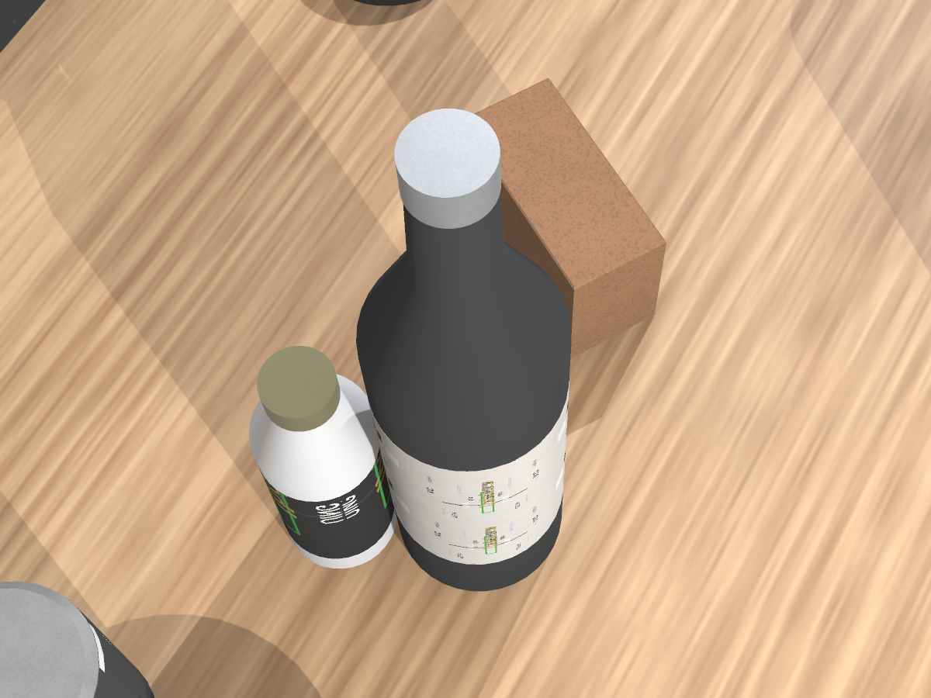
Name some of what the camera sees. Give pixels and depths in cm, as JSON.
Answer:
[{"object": "box", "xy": [574, 215], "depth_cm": 67.5}]

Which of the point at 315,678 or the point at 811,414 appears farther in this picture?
the point at 811,414

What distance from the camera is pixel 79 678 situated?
55.3 cm

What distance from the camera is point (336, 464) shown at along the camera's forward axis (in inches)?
22.97

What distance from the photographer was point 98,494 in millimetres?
703

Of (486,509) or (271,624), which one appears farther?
(271,624)

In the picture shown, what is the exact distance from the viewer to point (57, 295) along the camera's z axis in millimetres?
751

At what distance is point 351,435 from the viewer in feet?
1.912

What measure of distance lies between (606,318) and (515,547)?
131 mm

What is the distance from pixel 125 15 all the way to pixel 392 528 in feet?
1.119

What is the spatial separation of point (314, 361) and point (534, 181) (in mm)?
171

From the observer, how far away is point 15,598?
22.34 inches

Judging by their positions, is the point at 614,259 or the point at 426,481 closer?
the point at 426,481

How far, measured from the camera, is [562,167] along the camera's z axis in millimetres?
686

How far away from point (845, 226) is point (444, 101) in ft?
0.716

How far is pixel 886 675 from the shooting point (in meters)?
0.651

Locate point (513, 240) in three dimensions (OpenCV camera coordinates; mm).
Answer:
(23, -52, 714)

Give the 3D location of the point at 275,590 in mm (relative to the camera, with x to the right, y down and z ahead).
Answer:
(-86, 110, 679)
